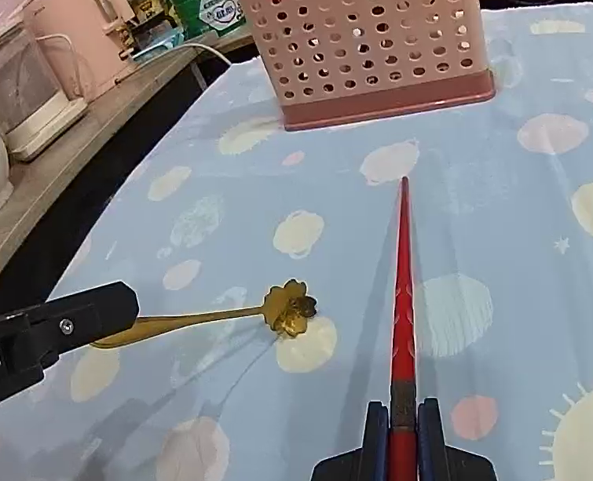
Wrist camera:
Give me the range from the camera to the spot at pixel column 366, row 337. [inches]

9.0 inches

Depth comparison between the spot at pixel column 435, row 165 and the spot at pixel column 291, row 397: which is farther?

The spot at pixel column 435, row 165

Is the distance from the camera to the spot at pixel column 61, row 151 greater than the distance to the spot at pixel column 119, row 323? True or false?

True

